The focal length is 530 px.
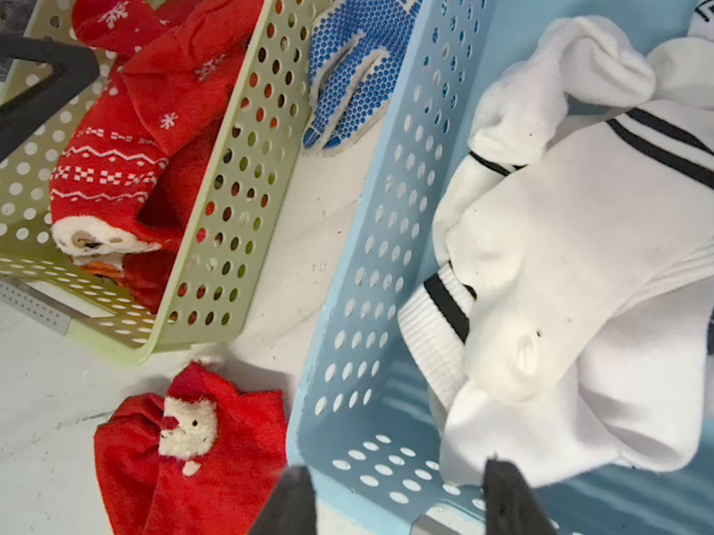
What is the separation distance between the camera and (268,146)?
0.33m

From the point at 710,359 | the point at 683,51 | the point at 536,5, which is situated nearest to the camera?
the point at 710,359

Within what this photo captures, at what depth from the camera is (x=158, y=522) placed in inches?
13.70

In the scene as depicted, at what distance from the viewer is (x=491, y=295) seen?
249mm

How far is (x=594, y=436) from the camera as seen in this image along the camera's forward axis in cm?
20.8

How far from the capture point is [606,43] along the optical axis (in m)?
0.25

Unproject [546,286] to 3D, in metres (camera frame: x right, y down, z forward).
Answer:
(0.079, 0.006, 0.216)

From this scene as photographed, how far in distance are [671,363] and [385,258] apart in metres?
0.14

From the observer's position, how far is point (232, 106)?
0.29 meters

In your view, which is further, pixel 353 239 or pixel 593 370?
pixel 353 239

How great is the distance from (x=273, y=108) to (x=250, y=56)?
0.04m

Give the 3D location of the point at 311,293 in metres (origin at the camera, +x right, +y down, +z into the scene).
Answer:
(-0.028, 0.013, 0.348)

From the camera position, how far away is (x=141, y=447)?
36.5 centimetres

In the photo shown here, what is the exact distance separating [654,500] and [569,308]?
4.49 inches

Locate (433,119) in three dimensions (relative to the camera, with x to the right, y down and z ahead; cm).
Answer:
(4.2, -7.7, 27.9)

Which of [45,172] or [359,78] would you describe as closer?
[359,78]

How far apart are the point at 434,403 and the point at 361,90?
0.19 metres

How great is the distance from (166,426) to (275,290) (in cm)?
9.9

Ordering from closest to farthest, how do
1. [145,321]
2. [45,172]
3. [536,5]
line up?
[536,5], [145,321], [45,172]

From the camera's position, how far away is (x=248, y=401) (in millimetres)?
342

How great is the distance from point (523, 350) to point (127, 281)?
0.926ft

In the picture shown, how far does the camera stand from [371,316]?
0.28 meters
